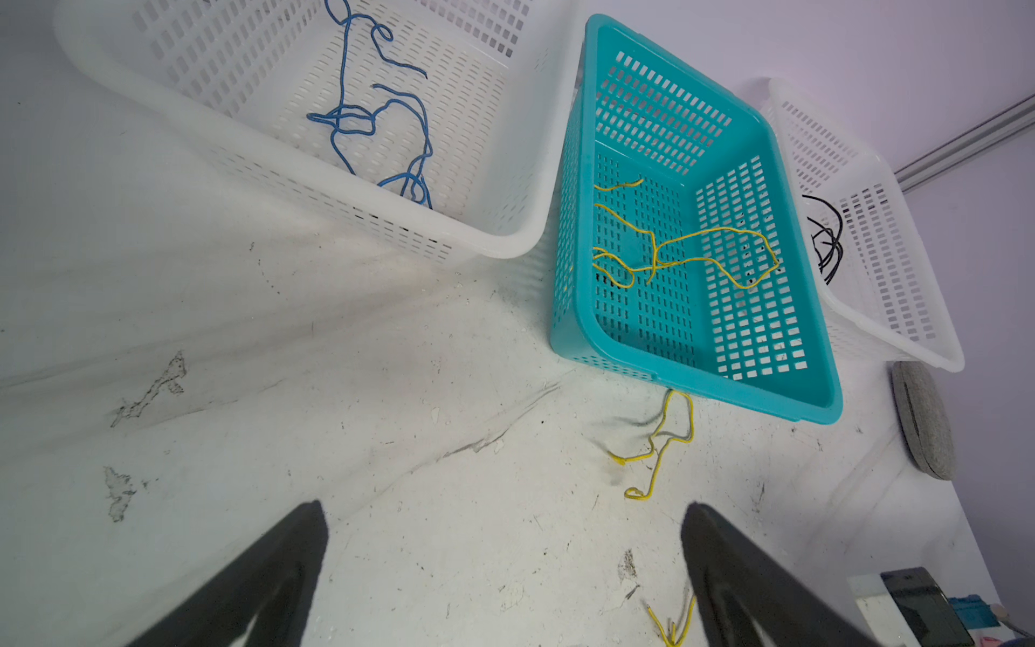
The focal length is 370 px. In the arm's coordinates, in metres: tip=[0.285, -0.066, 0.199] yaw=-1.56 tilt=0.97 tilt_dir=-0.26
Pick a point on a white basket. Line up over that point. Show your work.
White basket: pixel (232, 66)
Where the gripper would land: (406, 516)
Error right in the image ≈ -0.164 m
Error up in the image ≈ 0.278 m
Image right, in the arm's axes = (cos(yaw), sin(yaw)) = (cos(-1.56), sin(-1.56)) = (0.011, -1.000)
Image up, in the arm's axes = (-sin(yaw), cos(yaw)) = (1.000, 0.011)
Move = error right * image right + error up * image up = -0.164 * (0.011, -1.000) + 0.278 * (1.000, 0.011) = (0.276, 0.167) m
Target = tip + move = (0.285, -0.066) + (0.276, 0.167) = (0.561, 0.101) m
Distance to move = sqrt(0.276^2 + 0.167^2) = 0.323 m
Already lined up (within 0.02 m)? 0.323 >= 0.02, so no
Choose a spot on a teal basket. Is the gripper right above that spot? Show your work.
Teal basket: pixel (713, 340)
Where the gripper would land: (406, 516)
Error right in the image ≈ 0.312 m
Error up in the image ≈ 0.160 m
Image right, in the arm's axes = (cos(yaw), sin(yaw)) = (cos(-1.56), sin(-1.56)) = (0.011, -1.000)
Image up, in the arm's axes = (-sin(yaw), cos(yaw)) = (1.000, 0.011)
Move = error right * image right + error up * image up = 0.312 * (0.011, -1.000) + 0.160 * (1.000, 0.011) = (0.163, -0.310) m
Target = tip + move = (0.285, -0.066) + (0.163, -0.310) = (0.448, -0.376) m
Distance to move = sqrt(0.163^2 + (-0.310)^2) = 0.350 m
Lined up (within 0.02 m)? 0.350 >= 0.02, so no
